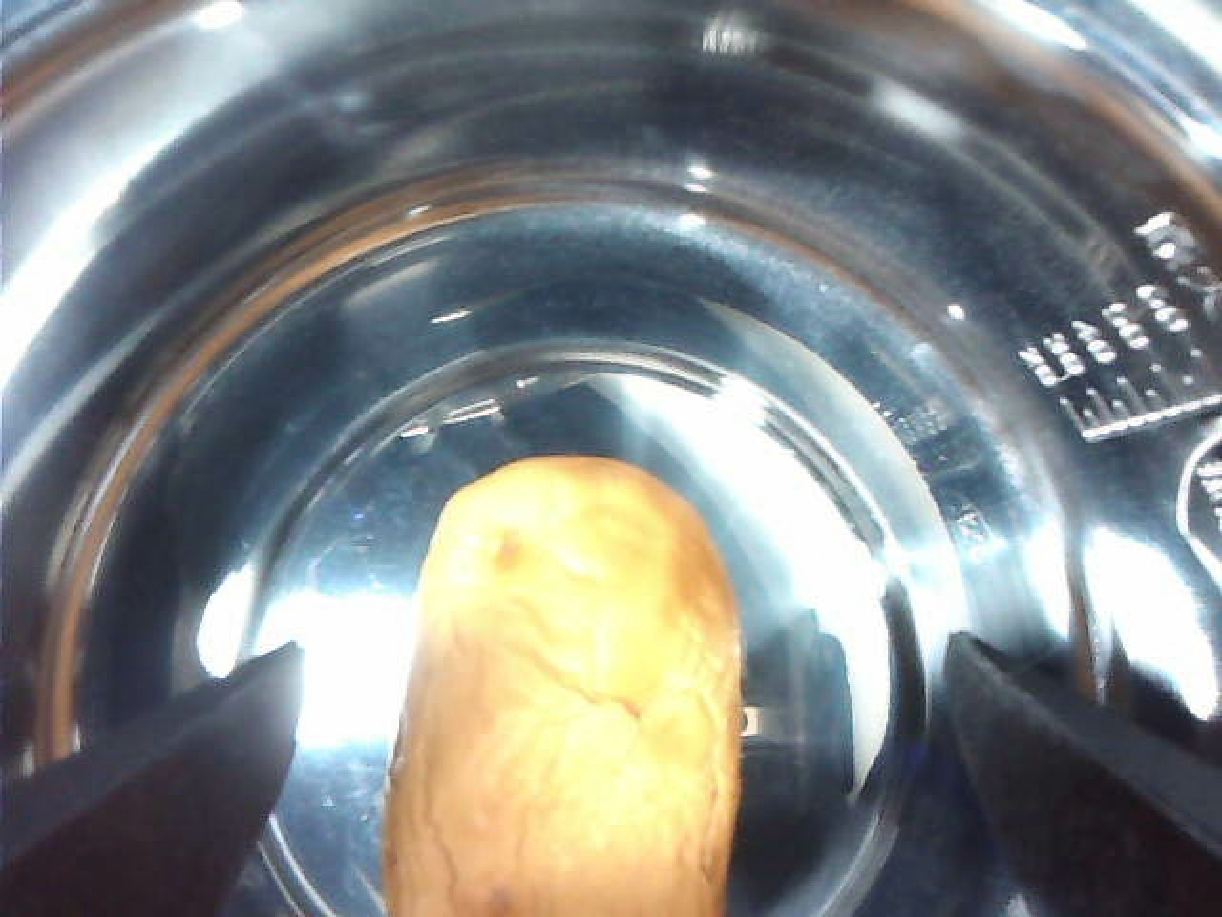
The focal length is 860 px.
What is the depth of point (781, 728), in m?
0.16
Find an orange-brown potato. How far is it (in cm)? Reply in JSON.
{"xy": [566, 772], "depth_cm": 11.1}
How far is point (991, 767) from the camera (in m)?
0.10
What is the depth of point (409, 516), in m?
0.17
